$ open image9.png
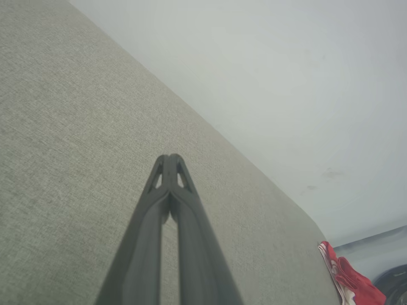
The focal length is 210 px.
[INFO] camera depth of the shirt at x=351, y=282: 48.5 centimeters.
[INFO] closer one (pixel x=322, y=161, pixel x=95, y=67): Pixel x=95, y=67.
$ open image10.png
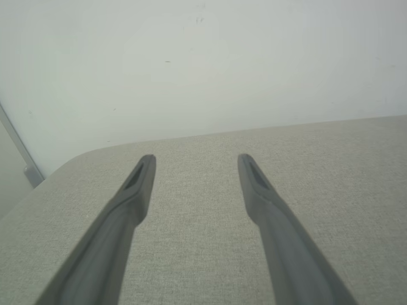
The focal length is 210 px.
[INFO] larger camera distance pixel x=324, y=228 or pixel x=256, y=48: Pixel x=256, y=48.
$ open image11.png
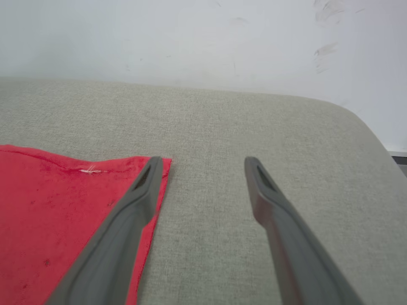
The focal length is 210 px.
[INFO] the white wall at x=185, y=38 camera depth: 46.7 centimeters.
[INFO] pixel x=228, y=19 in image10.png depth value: 53.3 centimeters.
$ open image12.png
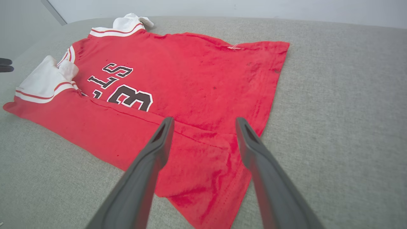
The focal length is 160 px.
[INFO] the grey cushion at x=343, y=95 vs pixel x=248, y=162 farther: The grey cushion at x=343, y=95.
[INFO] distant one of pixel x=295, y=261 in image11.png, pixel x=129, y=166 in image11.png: Pixel x=129, y=166 in image11.png.
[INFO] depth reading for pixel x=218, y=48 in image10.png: 57.1 centimeters.
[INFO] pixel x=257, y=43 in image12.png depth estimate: 24.0 centimeters.
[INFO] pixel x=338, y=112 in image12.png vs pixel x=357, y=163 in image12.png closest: Pixel x=357, y=163 in image12.png.
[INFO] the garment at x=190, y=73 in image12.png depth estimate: 23.5 centimeters.
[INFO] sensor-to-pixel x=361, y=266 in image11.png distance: 17.2 centimeters.
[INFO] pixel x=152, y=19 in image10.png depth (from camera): 54.2 centimeters.
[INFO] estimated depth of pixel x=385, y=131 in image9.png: 72.9 centimeters.
